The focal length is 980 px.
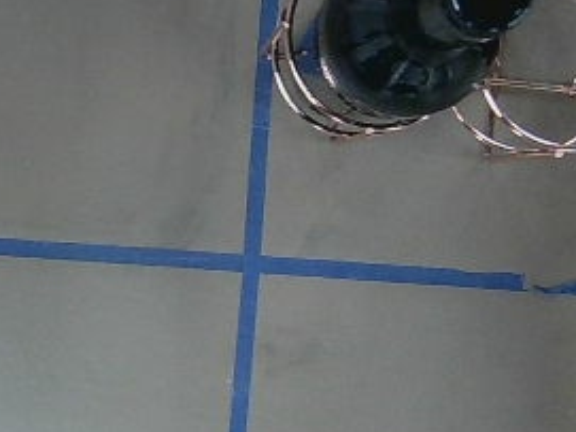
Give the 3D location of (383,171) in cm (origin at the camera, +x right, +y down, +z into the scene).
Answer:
(5.3, -2.5, 56.0)

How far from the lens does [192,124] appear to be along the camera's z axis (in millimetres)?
548

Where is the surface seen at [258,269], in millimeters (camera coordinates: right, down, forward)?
(-17, 30, 554)

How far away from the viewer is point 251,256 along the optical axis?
55.3cm

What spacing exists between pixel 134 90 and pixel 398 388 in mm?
224

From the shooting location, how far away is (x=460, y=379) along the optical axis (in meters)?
0.567

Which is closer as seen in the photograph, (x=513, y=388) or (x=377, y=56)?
(x=377, y=56)

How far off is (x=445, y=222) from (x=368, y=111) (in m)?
0.126

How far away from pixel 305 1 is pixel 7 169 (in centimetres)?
19.1

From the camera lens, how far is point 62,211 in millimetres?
542

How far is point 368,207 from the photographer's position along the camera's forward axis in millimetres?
560

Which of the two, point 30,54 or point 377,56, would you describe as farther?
point 30,54

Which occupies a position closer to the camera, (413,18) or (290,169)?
(413,18)

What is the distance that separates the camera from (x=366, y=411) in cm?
56.2

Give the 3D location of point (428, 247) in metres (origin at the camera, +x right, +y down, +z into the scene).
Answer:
(0.078, 0.018, 0.564)

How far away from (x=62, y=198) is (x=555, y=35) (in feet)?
0.954

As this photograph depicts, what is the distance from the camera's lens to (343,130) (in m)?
0.501

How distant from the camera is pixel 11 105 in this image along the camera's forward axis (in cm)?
53.8

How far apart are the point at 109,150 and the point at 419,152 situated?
17.4 centimetres

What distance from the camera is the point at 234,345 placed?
0.554 metres

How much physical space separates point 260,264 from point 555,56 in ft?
0.663
